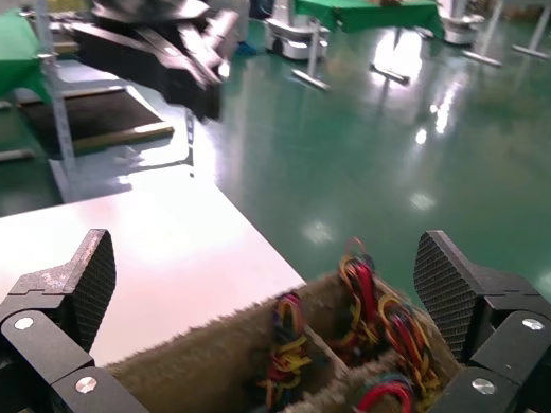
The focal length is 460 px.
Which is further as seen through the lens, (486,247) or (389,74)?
(389,74)

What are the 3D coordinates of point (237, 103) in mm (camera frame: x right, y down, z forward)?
(-303, -809, 3627)

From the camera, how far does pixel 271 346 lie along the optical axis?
0.47 metres

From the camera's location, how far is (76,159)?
1.73m

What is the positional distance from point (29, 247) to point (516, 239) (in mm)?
2251

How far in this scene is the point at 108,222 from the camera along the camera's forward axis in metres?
0.98

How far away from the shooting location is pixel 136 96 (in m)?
2.22

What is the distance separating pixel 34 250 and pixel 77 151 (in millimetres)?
941

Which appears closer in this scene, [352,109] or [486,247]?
[486,247]

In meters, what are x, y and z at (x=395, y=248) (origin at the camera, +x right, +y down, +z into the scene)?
(0.554, 0.196, 2.208)

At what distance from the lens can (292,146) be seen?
3022 mm

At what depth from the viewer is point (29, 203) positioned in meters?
2.06

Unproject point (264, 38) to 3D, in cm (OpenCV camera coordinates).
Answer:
(-13.3, -181.9, 504.2)

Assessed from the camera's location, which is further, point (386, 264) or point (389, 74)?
point (389, 74)

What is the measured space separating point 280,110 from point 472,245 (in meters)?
1.79

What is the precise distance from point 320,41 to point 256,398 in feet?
13.54

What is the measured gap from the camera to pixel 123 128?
6.146ft

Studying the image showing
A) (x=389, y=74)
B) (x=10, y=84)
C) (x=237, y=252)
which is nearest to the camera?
(x=237, y=252)

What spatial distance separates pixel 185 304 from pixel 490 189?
97.31 inches

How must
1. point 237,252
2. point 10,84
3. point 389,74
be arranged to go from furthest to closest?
1. point 389,74
2. point 10,84
3. point 237,252

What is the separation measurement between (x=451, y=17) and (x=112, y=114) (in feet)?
17.74

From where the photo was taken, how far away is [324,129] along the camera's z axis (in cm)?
329.4

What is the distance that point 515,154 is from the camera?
3264 mm
